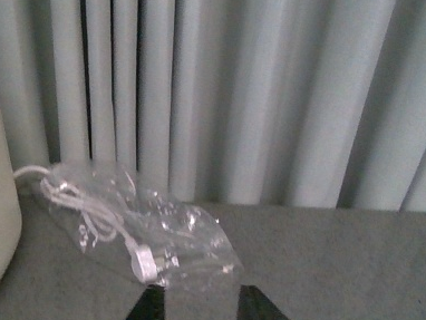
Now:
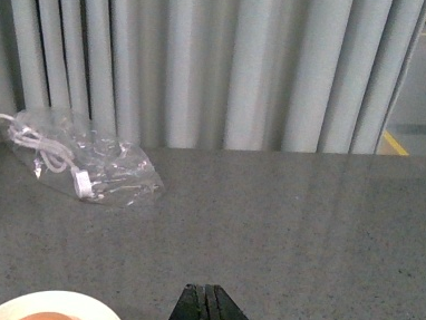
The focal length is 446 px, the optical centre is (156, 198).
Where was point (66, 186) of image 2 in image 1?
[120, 263]
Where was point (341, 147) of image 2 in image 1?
out of view
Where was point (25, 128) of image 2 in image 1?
[63, 183]
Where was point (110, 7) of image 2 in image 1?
[175, 43]
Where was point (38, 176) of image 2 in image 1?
[84, 248]
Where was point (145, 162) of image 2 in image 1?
[219, 236]
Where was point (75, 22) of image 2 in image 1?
[129, 61]
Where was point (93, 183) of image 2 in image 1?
[159, 266]
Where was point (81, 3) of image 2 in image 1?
[138, 38]
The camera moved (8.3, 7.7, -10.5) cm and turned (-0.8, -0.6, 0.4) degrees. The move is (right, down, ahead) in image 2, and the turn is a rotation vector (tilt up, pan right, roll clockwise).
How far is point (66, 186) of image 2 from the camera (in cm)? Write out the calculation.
Same point in image 1: (120, 263)
Lens distortion: small
With the camera's turn undone = (120, 263) rotated by (0.8, 0.6, -0.4) degrees = (125, 257)
Parallax in y = 257 - 186 = 71 px
Pixels from centre = 257 - 198 = 59 px
Depth = (focal length × move down - pixels from centre × move ahead) / parallax = (446 × 7.7 - 59 × (-10.5)) / 71 = (3434.2 - (-619.5)) / 71 = 4053.7 / 71 = 57.1 cm
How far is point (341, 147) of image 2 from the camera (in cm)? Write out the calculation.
Same point in image 1: out of view, so can't triangulate
Depth ≈ 69.7 cm
